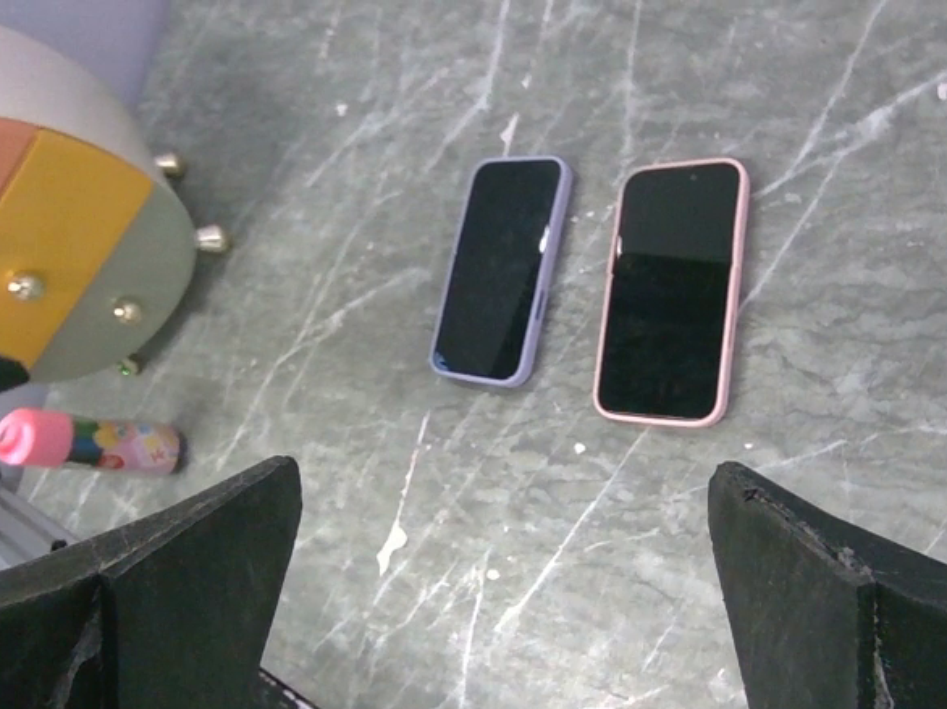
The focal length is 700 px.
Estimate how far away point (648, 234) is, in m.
0.406
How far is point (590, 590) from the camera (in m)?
0.396
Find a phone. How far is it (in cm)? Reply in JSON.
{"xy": [663, 362], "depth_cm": 38.7}
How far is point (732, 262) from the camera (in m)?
0.378
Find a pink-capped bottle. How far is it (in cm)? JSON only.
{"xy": [41, 436], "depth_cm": 50.4}
